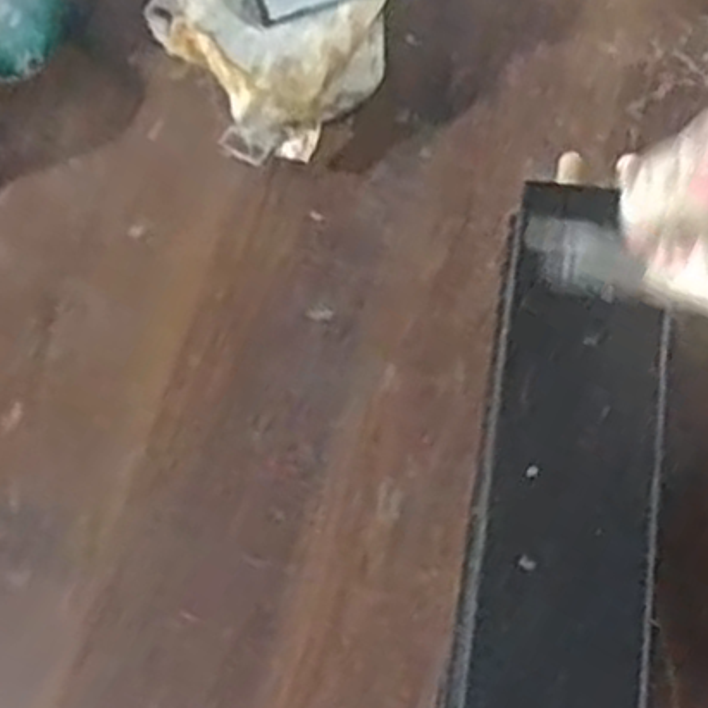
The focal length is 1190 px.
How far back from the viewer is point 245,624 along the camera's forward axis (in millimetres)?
476

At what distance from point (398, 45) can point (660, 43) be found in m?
0.13

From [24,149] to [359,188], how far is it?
0.16 m

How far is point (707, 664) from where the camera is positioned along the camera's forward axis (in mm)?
438

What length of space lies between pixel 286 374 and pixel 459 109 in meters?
0.16

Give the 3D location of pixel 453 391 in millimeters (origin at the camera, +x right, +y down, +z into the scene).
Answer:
(43, 17, 514)

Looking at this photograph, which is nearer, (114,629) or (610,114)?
(114,629)

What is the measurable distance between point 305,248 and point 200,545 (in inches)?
5.92

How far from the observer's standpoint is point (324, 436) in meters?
0.52

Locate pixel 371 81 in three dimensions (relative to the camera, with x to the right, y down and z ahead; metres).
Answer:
(0.010, -0.127, 0.590)

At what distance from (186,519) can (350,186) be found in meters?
0.18

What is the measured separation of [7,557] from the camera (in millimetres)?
504

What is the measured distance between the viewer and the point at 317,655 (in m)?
0.46

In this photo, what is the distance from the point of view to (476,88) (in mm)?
600

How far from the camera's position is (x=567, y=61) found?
1.980 feet

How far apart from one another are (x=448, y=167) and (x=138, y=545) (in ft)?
0.75

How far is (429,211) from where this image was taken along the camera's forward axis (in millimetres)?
568

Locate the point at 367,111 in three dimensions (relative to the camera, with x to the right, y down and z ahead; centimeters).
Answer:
(0.8, -11.5, 59.7)

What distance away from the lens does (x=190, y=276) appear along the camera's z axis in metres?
0.56
